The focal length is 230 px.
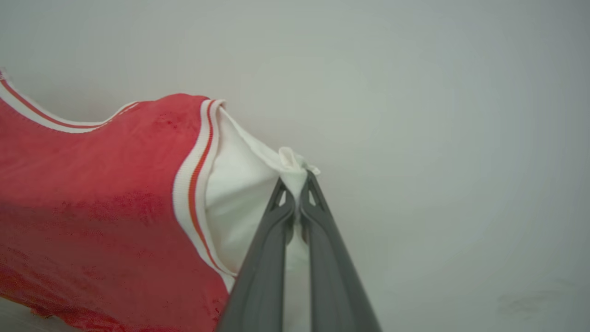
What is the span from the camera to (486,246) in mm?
279

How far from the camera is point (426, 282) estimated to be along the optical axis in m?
0.314

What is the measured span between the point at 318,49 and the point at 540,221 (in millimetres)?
337

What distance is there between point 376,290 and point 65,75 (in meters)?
0.499

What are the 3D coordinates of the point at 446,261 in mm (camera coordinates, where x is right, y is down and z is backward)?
(208, 132, -295)

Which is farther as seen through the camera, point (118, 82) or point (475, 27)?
point (118, 82)

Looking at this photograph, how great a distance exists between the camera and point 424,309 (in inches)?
13.23

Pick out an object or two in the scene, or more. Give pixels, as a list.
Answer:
- garment [92,208]

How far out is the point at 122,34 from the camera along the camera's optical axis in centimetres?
22.7

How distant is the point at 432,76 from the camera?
0.694ft

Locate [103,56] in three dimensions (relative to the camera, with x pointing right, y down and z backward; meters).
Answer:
(-0.209, -0.119, -0.238)

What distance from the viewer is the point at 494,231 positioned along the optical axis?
0.269 meters

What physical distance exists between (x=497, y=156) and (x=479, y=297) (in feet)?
0.754

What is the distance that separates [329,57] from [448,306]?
39.6 cm

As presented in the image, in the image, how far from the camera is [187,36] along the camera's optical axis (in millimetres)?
222

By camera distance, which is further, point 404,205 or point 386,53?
point 404,205

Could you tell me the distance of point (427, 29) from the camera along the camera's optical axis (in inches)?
7.78
